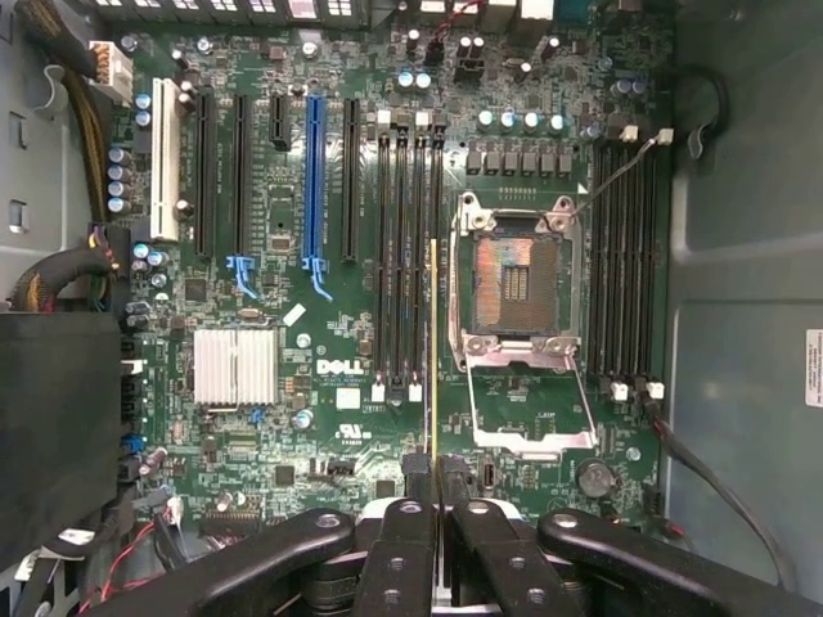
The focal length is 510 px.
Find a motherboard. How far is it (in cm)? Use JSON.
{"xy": [383, 275], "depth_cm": 29.1}
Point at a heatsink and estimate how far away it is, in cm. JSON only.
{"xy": [235, 360], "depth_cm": 28.5}
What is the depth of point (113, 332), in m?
0.26
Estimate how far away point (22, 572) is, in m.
0.23
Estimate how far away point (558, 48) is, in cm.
29.3
